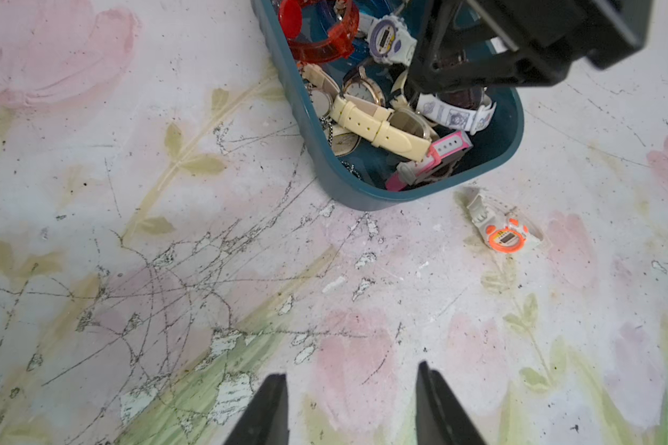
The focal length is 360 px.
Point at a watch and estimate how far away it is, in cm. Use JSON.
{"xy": [358, 115], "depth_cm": 23.9}
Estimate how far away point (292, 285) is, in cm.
24.8
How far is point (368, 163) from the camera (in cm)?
29.1
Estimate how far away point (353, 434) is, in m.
0.229
